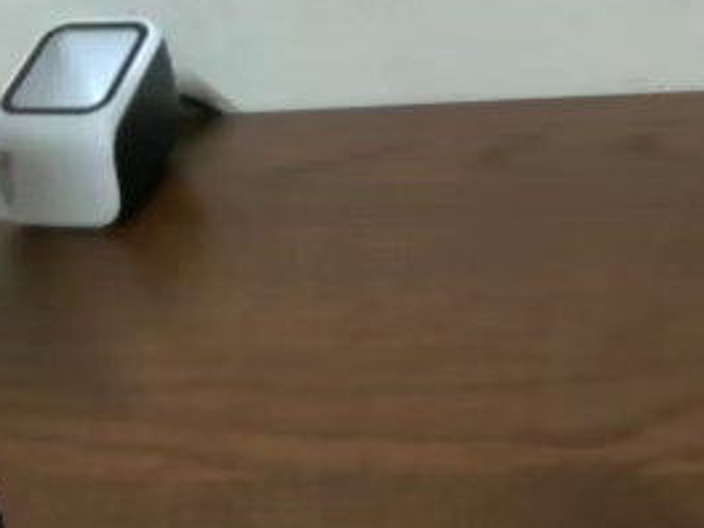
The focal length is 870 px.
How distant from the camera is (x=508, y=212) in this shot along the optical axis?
464mm

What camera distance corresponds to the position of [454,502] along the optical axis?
307 mm

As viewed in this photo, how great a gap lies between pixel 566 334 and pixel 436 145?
0.662ft

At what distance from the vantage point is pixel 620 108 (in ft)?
1.81

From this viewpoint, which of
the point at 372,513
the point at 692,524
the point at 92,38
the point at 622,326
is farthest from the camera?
the point at 92,38

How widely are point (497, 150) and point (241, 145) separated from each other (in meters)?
0.17

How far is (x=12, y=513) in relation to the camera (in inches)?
13.09

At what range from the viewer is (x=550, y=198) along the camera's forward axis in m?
0.47

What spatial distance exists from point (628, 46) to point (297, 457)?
37.6 centimetres

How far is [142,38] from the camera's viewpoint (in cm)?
51.9

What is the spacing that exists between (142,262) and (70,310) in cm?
4.6

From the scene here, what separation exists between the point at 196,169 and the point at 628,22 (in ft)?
0.97

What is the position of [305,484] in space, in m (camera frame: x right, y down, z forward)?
(-0.016, 0.081, 0.324)

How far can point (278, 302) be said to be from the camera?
420 mm

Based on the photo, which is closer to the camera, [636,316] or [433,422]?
[433,422]

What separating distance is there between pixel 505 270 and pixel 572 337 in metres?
0.06

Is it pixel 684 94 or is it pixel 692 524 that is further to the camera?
pixel 684 94

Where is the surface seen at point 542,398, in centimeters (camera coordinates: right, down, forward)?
(7.7, 5.4, 34.2)

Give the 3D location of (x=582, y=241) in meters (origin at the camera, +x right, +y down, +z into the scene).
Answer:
(0.117, -0.011, 0.430)

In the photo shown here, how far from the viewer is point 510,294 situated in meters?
0.40

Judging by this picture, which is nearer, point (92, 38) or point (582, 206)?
point (582, 206)

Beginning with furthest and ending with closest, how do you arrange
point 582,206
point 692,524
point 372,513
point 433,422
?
point 582,206 → point 433,422 → point 372,513 → point 692,524

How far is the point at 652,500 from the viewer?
0.29 meters
